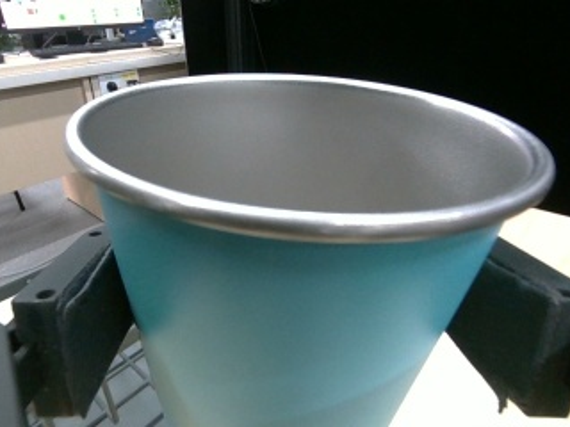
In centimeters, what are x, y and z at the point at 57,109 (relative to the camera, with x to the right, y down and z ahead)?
(-84.8, -39.0, 137.0)

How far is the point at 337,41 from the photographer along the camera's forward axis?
114.0 centimetres

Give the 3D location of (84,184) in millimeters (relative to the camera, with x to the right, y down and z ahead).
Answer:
(-982, -144, 1814)

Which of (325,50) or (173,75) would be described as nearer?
(325,50)

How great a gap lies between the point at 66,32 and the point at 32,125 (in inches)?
22.39

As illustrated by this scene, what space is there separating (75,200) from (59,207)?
93 mm

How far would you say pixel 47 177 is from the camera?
142.9 cm

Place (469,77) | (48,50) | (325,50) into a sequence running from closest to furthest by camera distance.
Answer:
(469,77)
(325,50)
(48,50)

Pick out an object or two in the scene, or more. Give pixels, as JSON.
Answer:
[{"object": "cup", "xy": [301, 267]}]

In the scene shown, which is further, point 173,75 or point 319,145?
point 173,75

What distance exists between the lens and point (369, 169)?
4.62 inches

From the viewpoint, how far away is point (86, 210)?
1916mm

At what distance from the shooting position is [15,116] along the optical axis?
126.9 centimetres

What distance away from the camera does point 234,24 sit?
1.290m

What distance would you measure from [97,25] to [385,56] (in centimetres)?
132.2

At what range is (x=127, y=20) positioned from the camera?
1722 mm

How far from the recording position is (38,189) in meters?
2.131

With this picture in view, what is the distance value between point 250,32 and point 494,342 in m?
1.411
